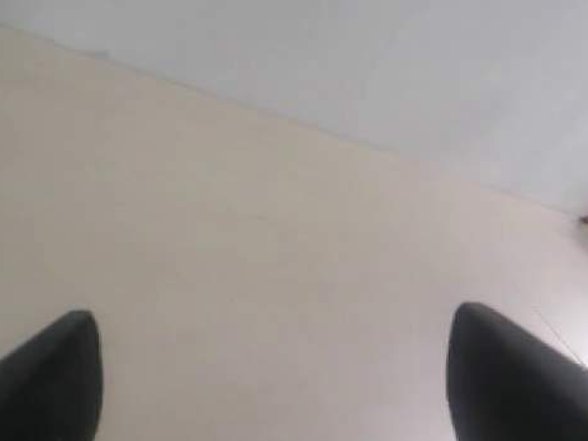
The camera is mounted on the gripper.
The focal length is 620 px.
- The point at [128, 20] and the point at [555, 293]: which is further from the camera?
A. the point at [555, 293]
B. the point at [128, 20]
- A
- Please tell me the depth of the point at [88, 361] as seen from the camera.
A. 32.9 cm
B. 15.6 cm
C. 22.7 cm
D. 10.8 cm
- D
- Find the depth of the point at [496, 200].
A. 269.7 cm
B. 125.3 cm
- B
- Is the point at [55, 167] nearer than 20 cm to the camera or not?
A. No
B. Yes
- A
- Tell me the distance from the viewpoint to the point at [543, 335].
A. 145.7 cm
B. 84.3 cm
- B
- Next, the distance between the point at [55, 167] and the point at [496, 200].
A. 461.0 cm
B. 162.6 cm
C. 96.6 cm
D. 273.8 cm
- C
